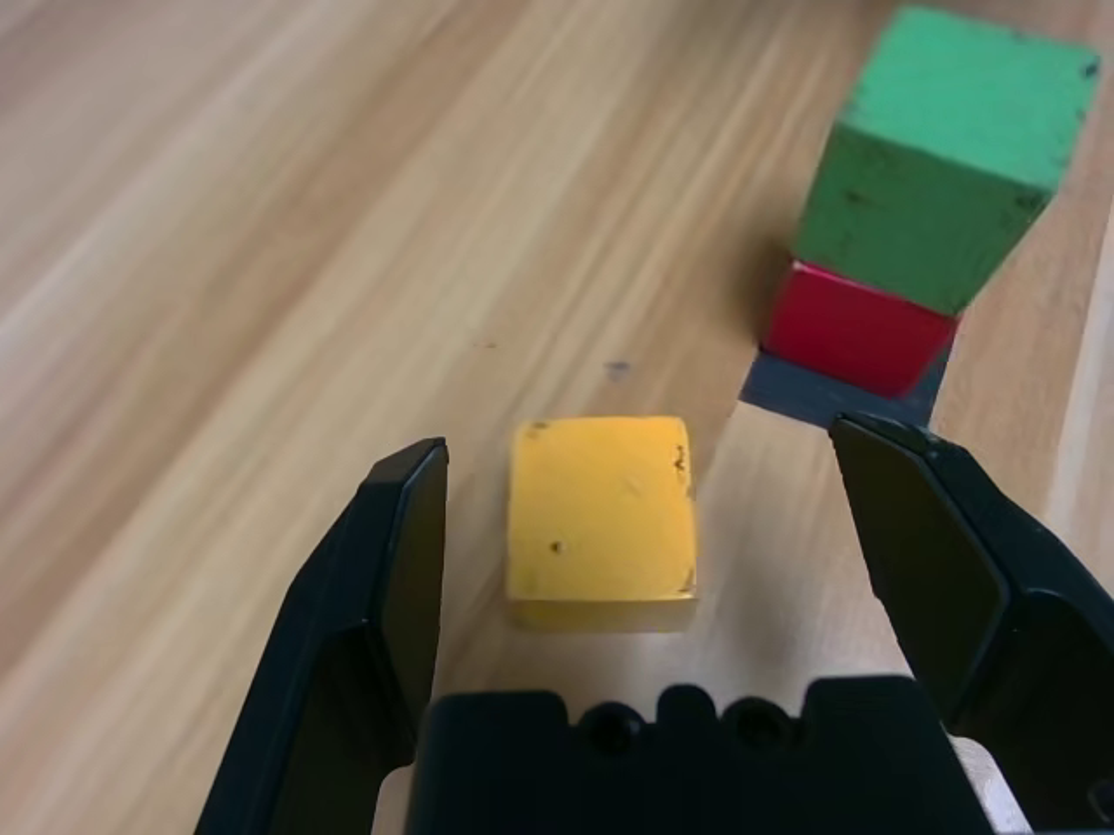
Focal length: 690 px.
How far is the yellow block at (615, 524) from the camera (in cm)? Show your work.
Real size ~ 3.8 cm
Endpoints: (507, 524), (695, 524)
Apparent size = 695 - 507 = 188 px
Depth = focal length * real size / apparent size = 690 * 3.8 / 188 = 13.9 cm
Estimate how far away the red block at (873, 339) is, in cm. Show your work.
Real size ~ 4.0 cm
Endpoints: (775, 303), (930, 361)
Apparent size = sqrt((930 - 775)**2 + (361 - 303)**2) = 165 px
Depth = focal length * real size / apparent size = 690 * 4.0 / 165 = 16.7 cm
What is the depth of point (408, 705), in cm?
8.4
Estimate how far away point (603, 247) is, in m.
0.214
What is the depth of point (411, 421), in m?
0.190
